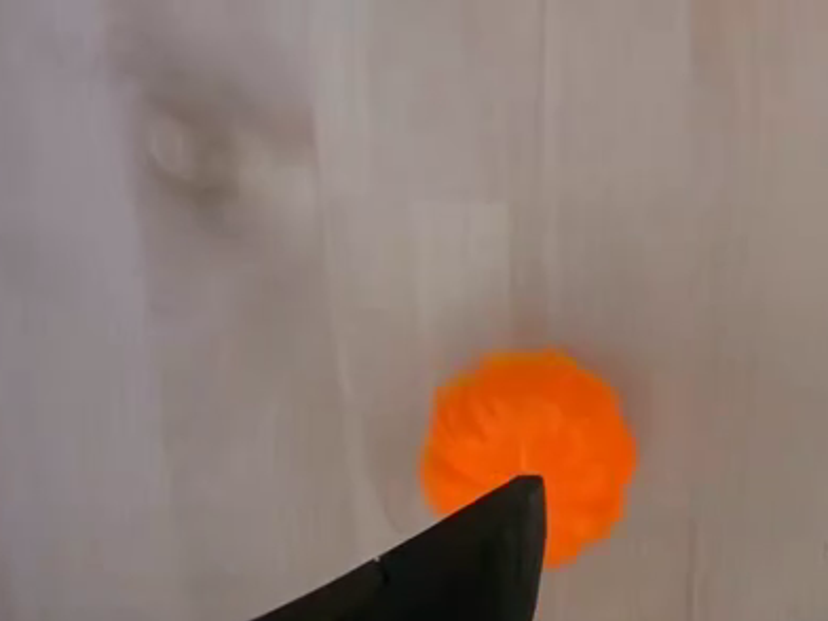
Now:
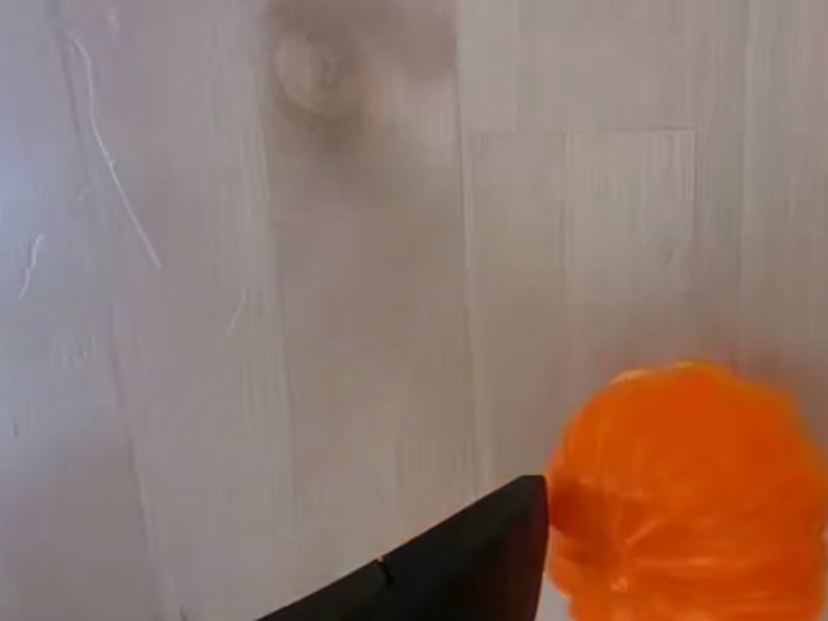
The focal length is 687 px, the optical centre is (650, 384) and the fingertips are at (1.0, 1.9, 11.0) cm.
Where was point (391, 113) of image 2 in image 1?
[259, 182]
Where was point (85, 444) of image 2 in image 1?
out of view
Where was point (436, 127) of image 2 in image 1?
[300, 195]
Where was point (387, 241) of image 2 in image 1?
[257, 286]
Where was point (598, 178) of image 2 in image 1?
[437, 237]
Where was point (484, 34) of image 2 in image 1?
[338, 126]
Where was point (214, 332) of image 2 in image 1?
[82, 366]
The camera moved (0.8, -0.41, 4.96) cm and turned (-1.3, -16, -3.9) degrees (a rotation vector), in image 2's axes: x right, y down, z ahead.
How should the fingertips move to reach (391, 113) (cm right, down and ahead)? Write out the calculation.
In image 1: (259, 182)
Lens distortion: small
With the camera's turn undone = (259, 182) rotated by (1.3, 16, 3.9) degrees = (494, 169)
Shift in x = 494 - 391 = 103 px
Pixels from centre = 494 - 650 = -156 px
Depth = (focal length × move right - pixels from centre × move ahead) / shift = (687 × 0.8 - (-156) × 4.96) / 103 = (549.6 - (-773.76)) / 103 = 1323.36 / 103 = 12.8 cm
Right of the camera = (x - centre x) × depth / focal length = (391 - 650) × 12.8 / 687 = -4.8 cm
Down from the camera = (y - centre y) × depth / focal length = (113 - 384) × 12.8 / 687 = -5.0 cm
From the fingertips = (right, down, depth) - fingertips = (-4.8, -5.0, 12.8) - (1.0, 1.9, 11.0) = (-5.8, -6.9, 1.8) cm
Would the fingertips close on that exact spot? no
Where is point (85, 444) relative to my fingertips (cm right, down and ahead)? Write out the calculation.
In image 1: out of view, so can't triangulate
Estimated depth ≈ 16.3 cm
Right of the camera ≈ -13.6 cm
Down from the camera ≈ 1.4 cm
From the fingertips = (right, down, depth) - fingertips = (-13.6, 1.4, 16.3) - (1.0, 1.9, 11.0) = (-14.6, -0.5, 5.3) cm
Would the fingertips close on that exact spot? no
